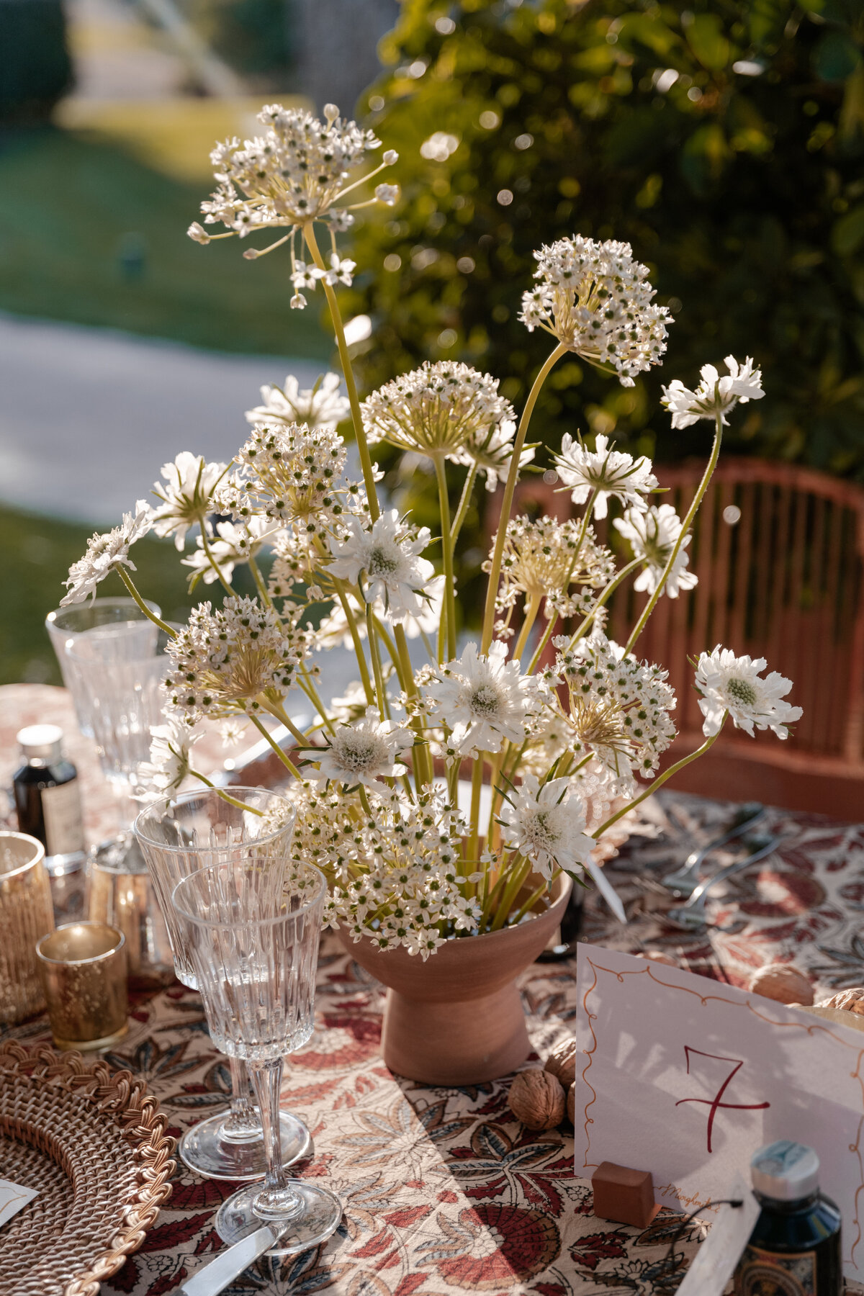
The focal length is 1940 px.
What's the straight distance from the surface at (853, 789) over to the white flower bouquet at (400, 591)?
Around 55.4 cm.

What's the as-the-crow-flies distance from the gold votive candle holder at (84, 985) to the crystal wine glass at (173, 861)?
Around 13.9 cm.

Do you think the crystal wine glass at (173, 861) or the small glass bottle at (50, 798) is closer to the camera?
The crystal wine glass.

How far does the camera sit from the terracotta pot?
Around 89.4 cm.

